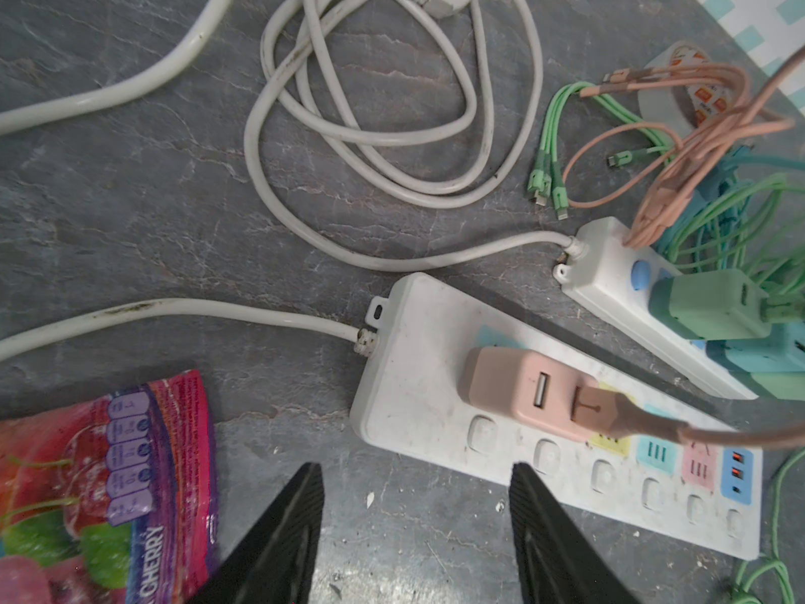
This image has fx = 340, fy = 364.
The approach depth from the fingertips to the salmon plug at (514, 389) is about 3.5cm.
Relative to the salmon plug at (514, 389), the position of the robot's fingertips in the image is lower.
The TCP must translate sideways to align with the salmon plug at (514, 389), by 3.9cm to the right.
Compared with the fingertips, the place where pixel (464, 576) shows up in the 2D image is lower.
